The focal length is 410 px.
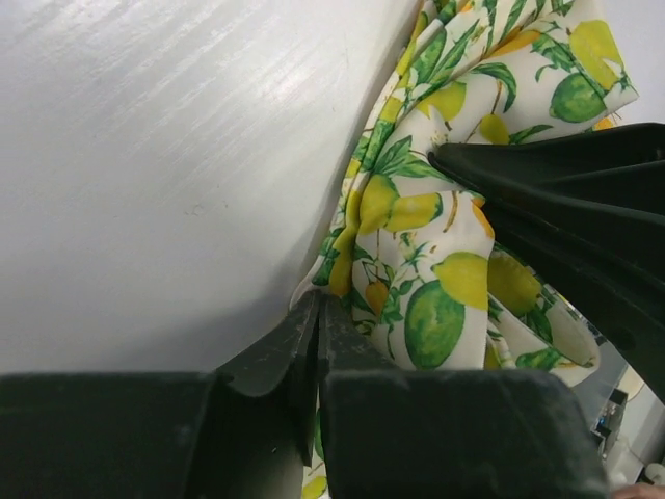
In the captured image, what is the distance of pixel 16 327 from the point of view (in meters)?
0.089

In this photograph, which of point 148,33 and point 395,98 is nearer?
point 148,33

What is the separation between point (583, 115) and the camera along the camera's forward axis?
0.455 ft

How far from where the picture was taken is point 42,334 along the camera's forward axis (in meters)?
0.093

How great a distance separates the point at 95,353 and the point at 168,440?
8.8 centimetres

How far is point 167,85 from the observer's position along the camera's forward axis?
0.094 metres

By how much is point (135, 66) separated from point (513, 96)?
0.117 m

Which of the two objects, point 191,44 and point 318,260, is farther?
point 318,260

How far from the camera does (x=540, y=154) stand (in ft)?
0.457

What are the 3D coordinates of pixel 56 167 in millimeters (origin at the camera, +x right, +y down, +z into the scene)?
(-58, -18, 84)

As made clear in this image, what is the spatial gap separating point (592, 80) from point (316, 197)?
10.0 cm

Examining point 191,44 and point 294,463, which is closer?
point 294,463

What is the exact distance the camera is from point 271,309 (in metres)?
0.139

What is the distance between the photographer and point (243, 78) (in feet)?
0.346

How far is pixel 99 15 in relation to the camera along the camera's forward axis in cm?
8.1

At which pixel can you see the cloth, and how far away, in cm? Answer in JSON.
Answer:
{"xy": [436, 250], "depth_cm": 11.6}

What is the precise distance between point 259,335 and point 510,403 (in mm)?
115

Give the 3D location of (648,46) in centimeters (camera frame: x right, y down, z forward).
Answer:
(24.1, -16.1, 31.0)
